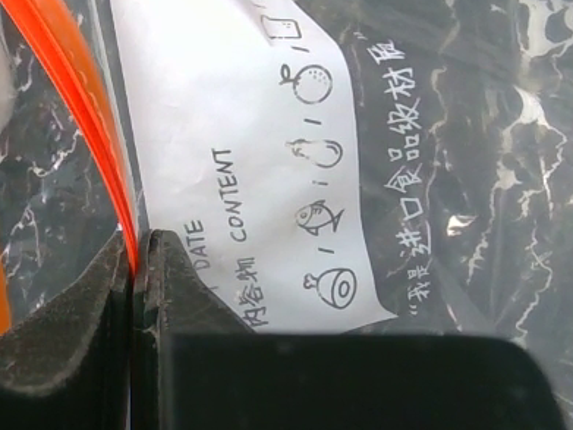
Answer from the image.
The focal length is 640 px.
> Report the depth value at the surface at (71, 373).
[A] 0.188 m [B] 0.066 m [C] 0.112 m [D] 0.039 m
B
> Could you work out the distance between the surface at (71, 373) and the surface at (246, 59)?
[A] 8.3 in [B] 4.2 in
B
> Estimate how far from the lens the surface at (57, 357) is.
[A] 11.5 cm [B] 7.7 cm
B
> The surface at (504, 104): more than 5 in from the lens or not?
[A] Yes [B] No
A
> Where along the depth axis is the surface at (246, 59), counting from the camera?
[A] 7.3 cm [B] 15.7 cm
B
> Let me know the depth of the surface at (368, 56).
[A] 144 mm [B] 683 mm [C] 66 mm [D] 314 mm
D
